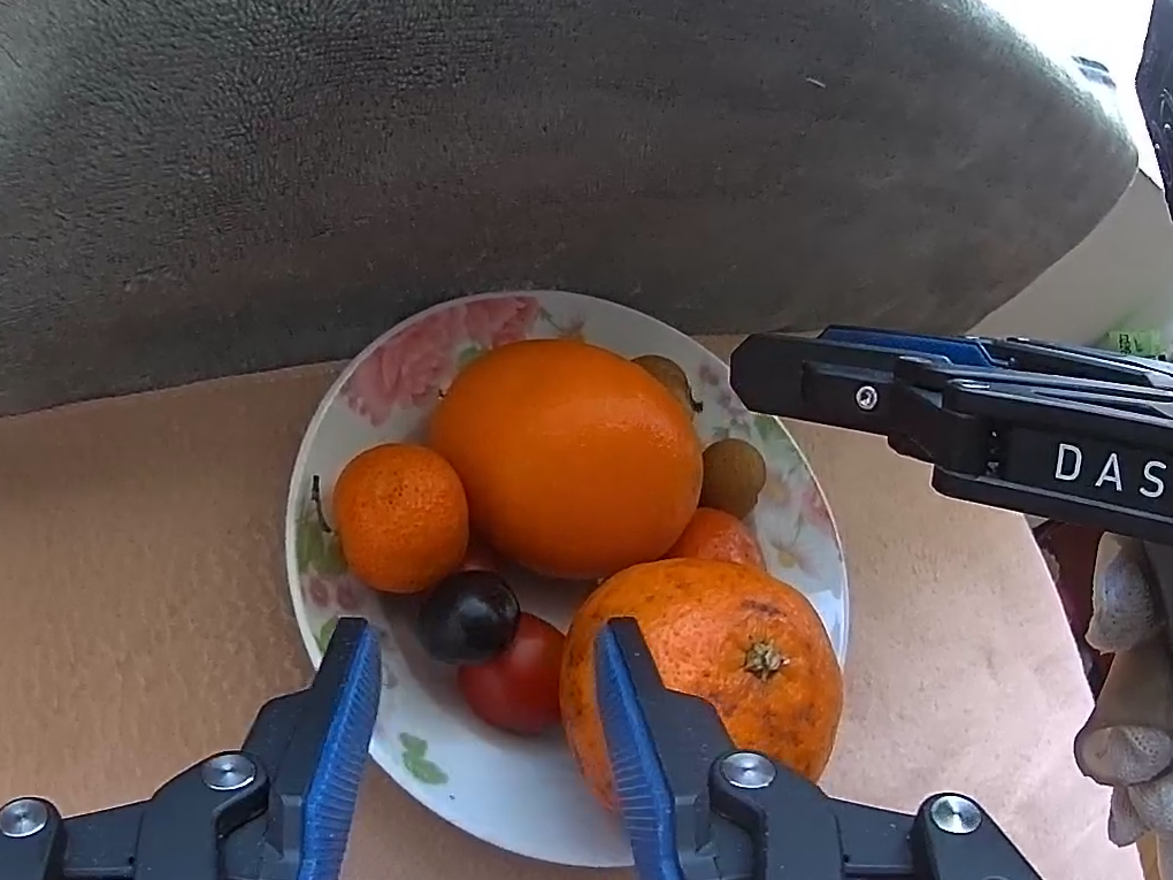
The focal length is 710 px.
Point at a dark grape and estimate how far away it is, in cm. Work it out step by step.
Position in the image: (467, 612)
Opposite edges: (429, 652), (507, 587)
Size in pixels = sqrt((507 - 429)^2 + (652 - 587)^2) = 102 px
Physical size: about 2.5 cm
Depth = focal length * physical size / size in pixels = 710 * 2.5 / 102 = 17.4 cm
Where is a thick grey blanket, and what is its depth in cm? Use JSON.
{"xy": [271, 94], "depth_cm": 11.2}
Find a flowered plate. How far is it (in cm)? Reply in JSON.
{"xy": [504, 813], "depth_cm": 15.3}
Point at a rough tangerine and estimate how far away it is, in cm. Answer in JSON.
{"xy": [715, 671], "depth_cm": 13.3}
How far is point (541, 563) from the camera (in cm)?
18.5
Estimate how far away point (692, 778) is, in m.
0.076
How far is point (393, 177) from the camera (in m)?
0.147
